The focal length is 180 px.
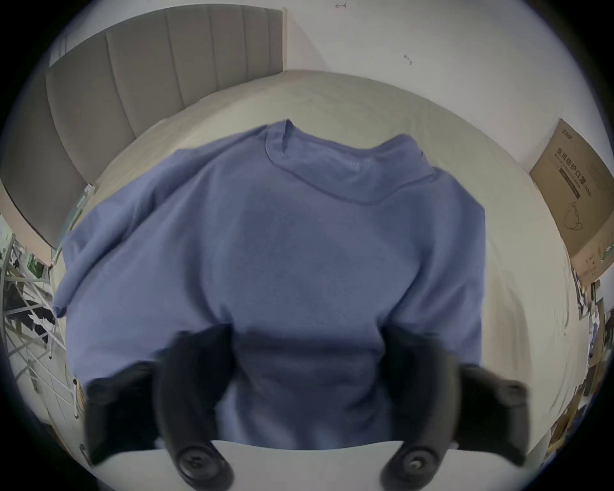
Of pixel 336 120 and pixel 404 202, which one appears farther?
pixel 336 120

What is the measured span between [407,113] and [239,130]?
0.38 meters

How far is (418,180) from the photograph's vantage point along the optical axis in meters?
0.18

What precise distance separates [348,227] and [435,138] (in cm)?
29.6

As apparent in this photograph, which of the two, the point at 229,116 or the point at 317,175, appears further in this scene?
the point at 229,116

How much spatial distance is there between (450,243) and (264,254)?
0.18 m

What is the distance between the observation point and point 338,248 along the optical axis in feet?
0.47

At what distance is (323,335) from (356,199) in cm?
12.8

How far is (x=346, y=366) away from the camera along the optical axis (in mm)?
107

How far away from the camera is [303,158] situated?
0.684ft

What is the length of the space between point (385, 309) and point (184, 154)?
1.006ft

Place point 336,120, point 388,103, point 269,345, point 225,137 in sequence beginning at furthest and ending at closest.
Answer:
point 388,103, point 336,120, point 225,137, point 269,345

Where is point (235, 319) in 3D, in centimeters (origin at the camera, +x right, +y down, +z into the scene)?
(-5.3, 5.4, 12.1)

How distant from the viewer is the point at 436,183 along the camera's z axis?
0.600 feet

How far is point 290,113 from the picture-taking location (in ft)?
0.79

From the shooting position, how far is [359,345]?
114 millimetres

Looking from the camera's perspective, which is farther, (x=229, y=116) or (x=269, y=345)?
(x=229, y=116)

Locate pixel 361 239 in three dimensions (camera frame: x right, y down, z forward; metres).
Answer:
(0.046, -0.006, 0.150)

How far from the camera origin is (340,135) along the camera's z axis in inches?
8.02

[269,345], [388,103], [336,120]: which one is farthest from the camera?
[388,103]

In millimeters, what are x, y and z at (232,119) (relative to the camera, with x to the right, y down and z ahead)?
(-122, -208, 234)

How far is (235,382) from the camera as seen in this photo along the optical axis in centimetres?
10.3

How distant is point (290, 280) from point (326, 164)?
14.7 centimetres
